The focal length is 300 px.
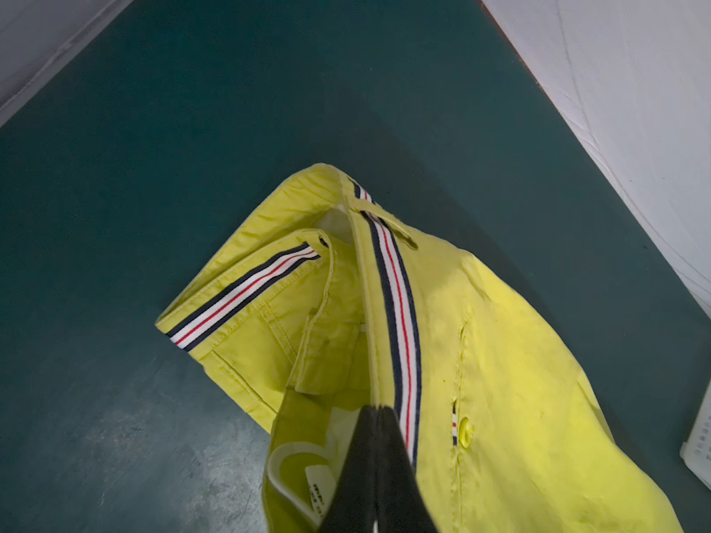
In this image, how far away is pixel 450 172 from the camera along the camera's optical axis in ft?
0.987

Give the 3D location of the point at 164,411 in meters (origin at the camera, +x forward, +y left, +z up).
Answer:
(0.236, 0.140, -0.101)

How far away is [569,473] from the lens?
1.007ft

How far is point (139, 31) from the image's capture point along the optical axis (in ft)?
0.748

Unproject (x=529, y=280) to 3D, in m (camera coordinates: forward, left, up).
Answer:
(0.331, -0.202, -0.015)

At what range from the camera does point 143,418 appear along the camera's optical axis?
0.762 feet

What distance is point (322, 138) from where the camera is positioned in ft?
0.868

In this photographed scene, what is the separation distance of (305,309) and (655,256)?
0.490 m

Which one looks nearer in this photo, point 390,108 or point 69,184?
point 69,184

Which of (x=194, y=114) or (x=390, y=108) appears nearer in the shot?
(x=194, y=114)

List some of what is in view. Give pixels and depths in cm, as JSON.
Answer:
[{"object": "striped waistband", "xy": [395, 295], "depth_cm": 12.2}]

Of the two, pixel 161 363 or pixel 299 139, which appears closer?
pixel 161 363

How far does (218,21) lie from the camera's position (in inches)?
9.52

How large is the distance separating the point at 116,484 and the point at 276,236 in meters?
0.199

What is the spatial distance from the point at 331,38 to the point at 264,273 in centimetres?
20.5

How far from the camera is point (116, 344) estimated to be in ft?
0.745

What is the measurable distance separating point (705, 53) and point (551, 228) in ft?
0.594

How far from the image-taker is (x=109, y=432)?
0.227 m
